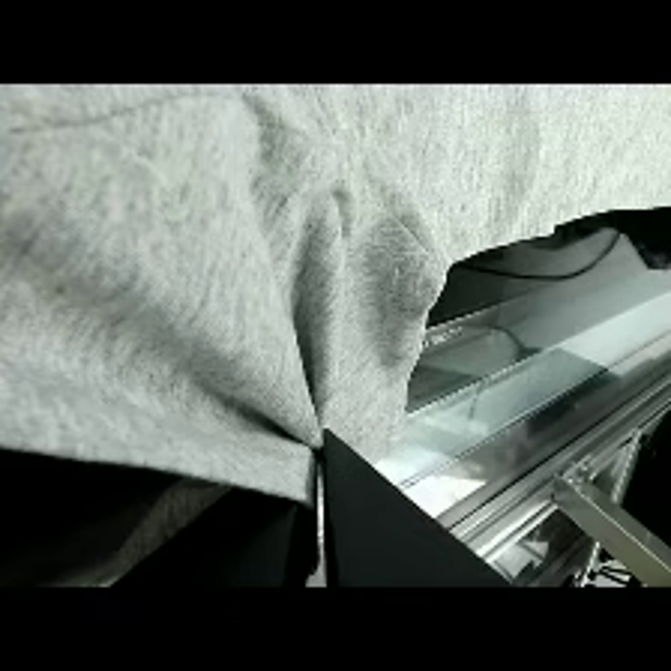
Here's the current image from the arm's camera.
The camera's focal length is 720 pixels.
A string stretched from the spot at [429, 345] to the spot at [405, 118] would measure 123mm.
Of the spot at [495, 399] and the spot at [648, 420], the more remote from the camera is the spot at [648, 420].
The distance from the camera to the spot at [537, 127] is 276mm.
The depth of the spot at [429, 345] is 318mm.
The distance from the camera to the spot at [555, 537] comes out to 485mm.
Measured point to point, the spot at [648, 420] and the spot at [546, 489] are 147mm apart.
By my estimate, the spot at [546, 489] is 434mm from the camera.
